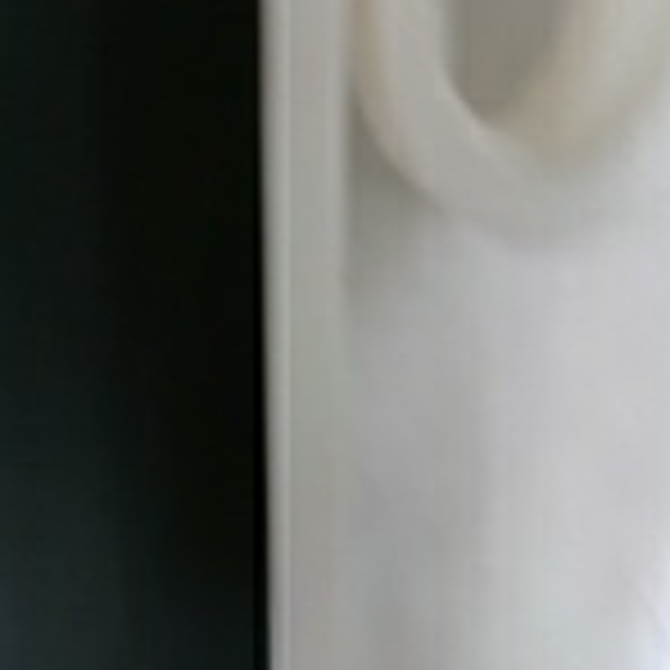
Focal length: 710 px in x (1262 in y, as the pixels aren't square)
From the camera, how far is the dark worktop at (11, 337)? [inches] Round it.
4 in.

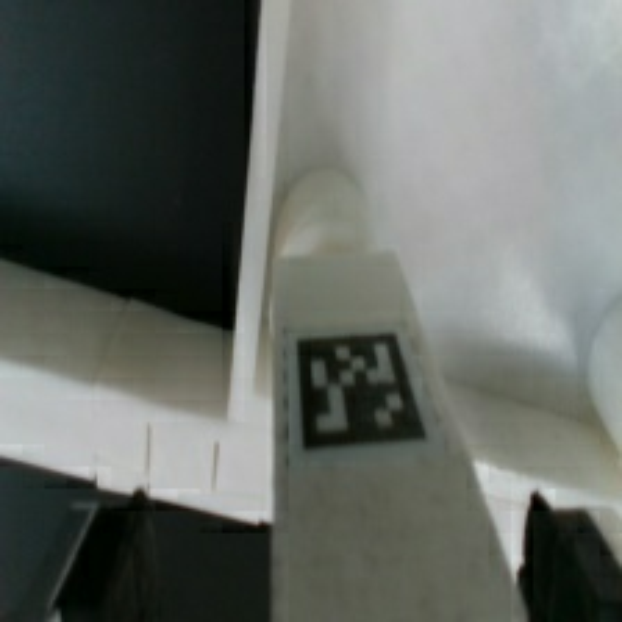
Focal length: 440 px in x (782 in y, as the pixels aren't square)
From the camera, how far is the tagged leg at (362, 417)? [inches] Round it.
3 in.

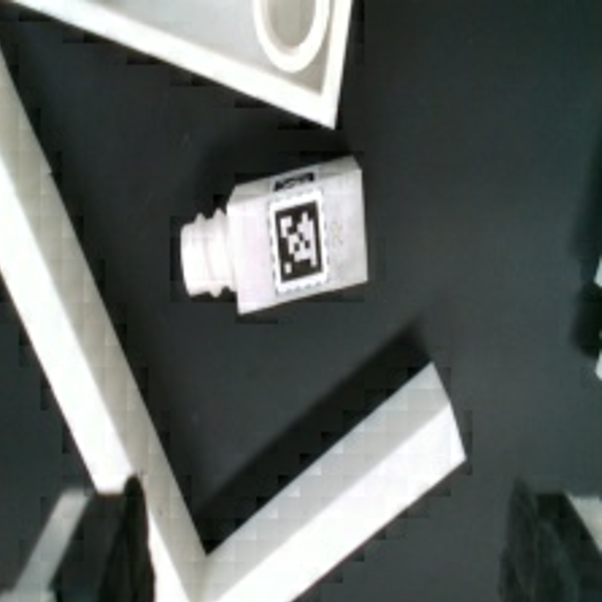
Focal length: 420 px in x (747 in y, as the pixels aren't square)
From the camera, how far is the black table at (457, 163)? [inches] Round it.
9 in.

